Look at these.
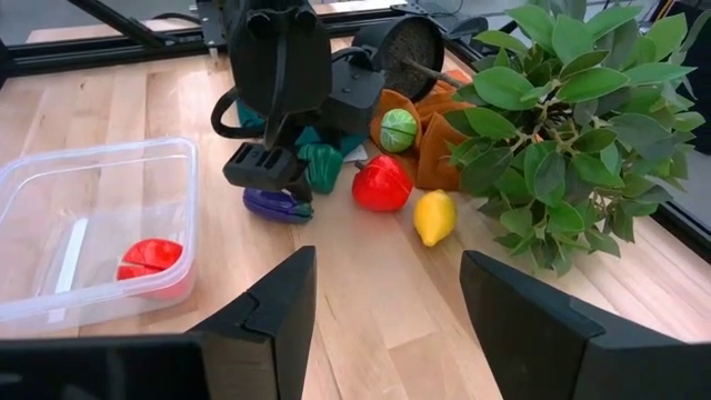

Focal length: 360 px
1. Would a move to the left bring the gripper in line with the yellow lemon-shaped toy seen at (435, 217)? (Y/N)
N.
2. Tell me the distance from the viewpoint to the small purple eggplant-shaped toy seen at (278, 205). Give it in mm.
About 366 mm.
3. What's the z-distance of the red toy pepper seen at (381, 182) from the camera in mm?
About 368 mm.
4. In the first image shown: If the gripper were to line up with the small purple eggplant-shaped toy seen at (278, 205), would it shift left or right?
Left.
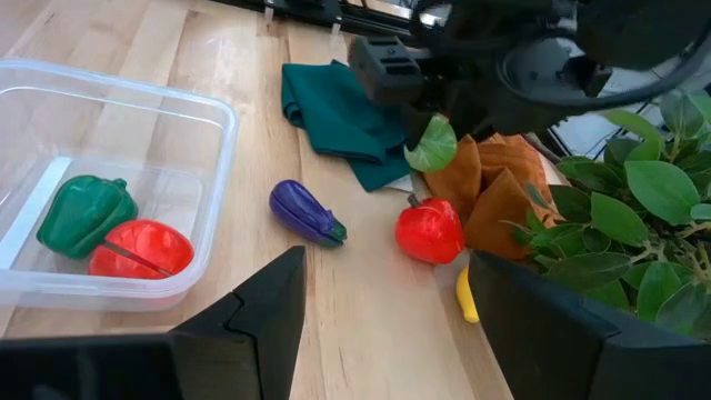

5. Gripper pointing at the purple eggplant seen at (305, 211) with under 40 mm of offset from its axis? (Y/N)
N.
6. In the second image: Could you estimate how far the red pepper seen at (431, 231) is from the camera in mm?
About 308 mm.
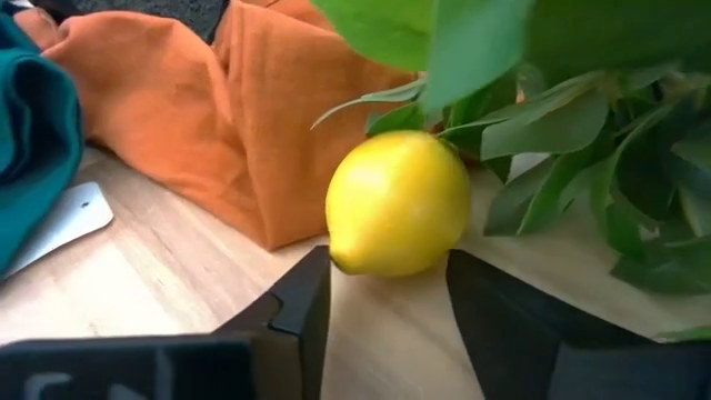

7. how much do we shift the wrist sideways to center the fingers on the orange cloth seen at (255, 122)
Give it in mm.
Left: 43 mm.
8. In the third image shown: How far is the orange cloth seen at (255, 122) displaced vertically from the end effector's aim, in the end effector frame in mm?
Up: 39 mm.
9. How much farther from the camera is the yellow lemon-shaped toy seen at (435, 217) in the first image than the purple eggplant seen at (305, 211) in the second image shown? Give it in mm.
51 mm.
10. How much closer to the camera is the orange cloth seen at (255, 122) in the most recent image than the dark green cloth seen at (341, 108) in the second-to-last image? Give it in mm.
297 mm.
